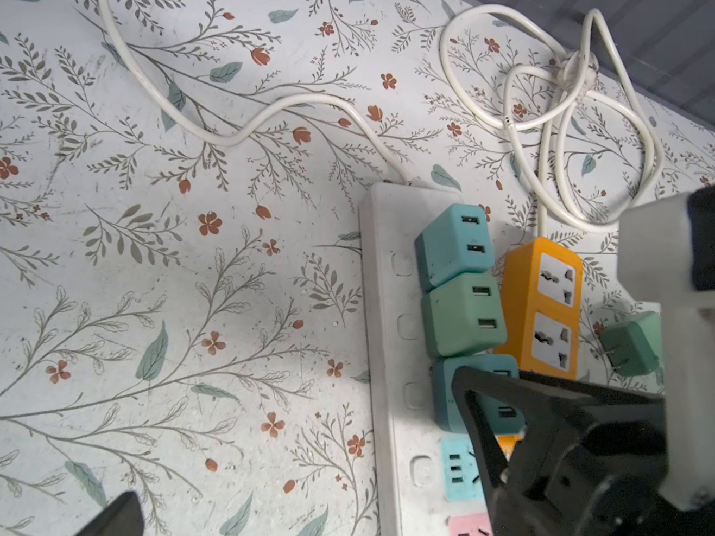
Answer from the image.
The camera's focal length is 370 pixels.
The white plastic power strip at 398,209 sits 21.4 cm from the gripper's fingertips.
